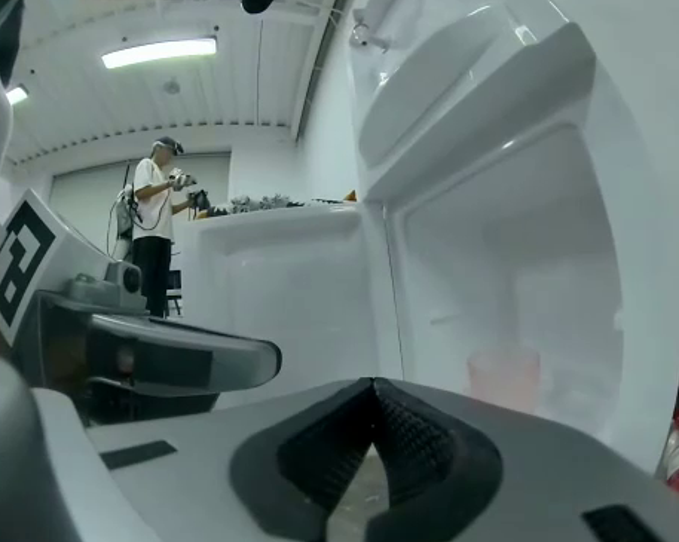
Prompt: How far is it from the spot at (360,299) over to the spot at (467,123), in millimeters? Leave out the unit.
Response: 253

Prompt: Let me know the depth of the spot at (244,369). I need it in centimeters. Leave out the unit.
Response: 11.6

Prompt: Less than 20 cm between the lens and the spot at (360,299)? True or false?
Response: false

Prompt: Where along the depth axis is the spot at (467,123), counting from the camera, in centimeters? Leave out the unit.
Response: 14.7

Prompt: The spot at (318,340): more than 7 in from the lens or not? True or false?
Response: true

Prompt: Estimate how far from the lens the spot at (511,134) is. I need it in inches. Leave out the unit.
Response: 5.1

